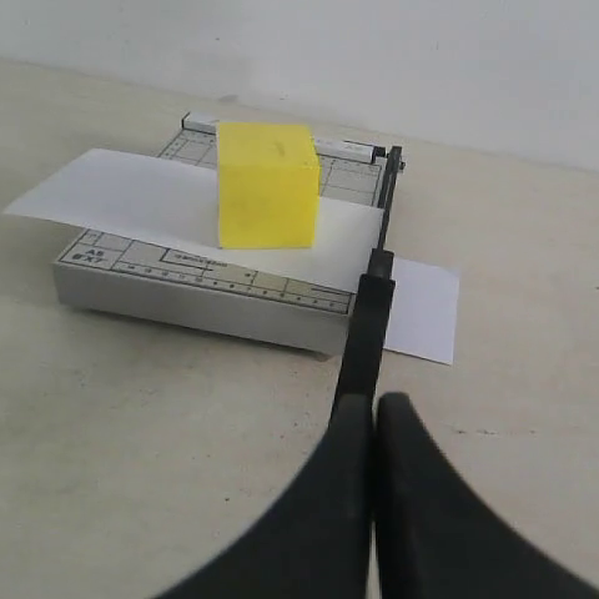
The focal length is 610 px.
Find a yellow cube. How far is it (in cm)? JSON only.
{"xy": [270, 169], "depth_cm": 35.3}
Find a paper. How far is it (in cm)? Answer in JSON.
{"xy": [152, 200], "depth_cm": 40.9}
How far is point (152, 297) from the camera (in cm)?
35.0
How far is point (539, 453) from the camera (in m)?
0.332
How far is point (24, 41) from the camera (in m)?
0.635
